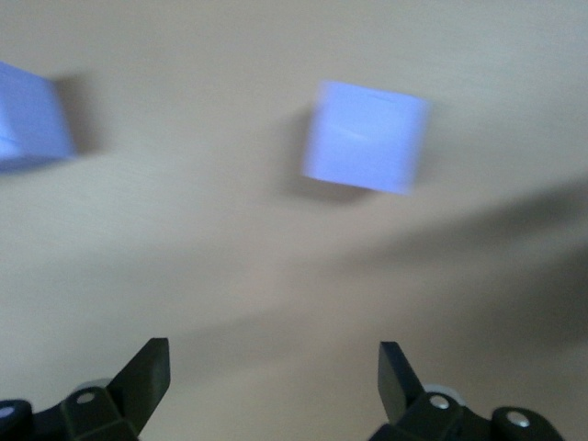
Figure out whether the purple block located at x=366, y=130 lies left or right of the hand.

right

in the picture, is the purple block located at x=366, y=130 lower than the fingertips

no

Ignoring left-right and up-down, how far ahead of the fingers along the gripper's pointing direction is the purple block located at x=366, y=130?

6cm

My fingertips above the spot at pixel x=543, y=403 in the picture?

yes

